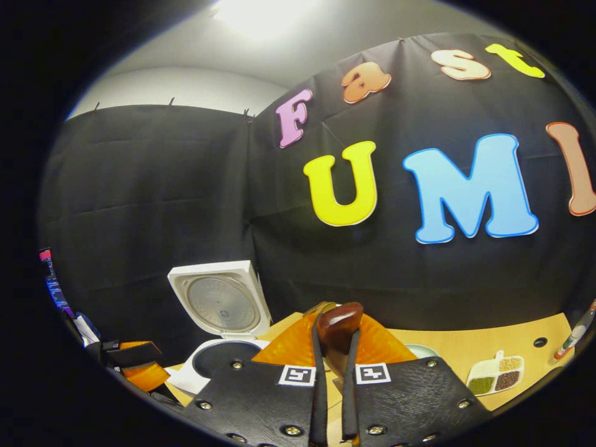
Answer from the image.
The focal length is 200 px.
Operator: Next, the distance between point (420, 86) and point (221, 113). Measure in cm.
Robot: About 122.7 centimetres apart.
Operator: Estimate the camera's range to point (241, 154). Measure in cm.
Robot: I'd estimate 116.4 centimetres.
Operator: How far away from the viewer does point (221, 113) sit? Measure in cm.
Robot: The depth is 112.2 centimetres.
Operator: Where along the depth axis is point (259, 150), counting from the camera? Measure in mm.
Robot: About 1094 millimetres.
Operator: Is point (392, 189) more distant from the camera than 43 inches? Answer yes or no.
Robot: No
